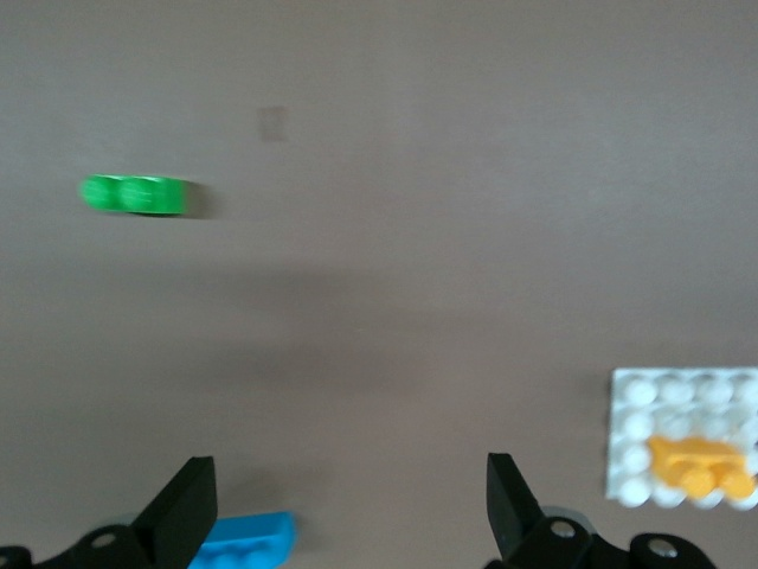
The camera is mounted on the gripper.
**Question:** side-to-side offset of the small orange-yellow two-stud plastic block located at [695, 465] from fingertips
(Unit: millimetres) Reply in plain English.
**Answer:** With respect to the gripper tips, the lateral displacement of the small orange-yellow two-stud plastic block located at [695, 465] is 285 millimetres right.

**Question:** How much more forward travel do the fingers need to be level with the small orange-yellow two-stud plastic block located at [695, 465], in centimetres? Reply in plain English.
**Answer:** The small orange-yellow two-stud plastic block located at [695, 465] lies ahead of the gripper tips, along the gripper axis, by 22.6 centimetres.

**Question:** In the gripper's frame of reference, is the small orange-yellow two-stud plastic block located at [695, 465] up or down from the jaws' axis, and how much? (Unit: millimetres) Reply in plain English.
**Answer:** The up/down offset of the small orange-yellow two-stud plastic block located at [695, 465] from the tool axis, in the tool frame, is 112 millimetres down.

